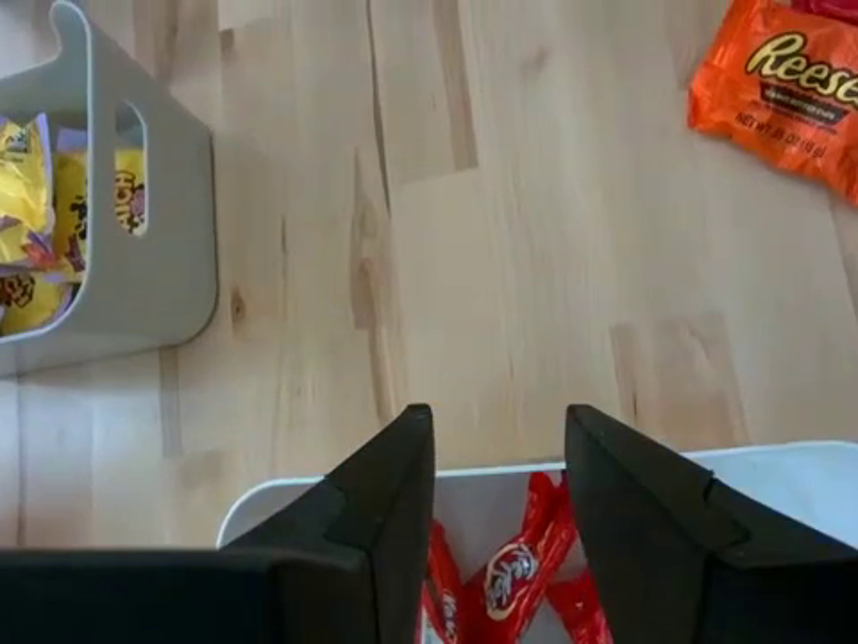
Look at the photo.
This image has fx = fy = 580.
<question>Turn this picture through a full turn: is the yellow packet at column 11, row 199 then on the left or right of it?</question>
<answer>Left.</answer>
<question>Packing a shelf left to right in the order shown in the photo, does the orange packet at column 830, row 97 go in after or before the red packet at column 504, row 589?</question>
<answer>After.</answer>
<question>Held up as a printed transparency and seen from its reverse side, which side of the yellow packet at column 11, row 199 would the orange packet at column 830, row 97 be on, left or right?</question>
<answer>Left.</answer>
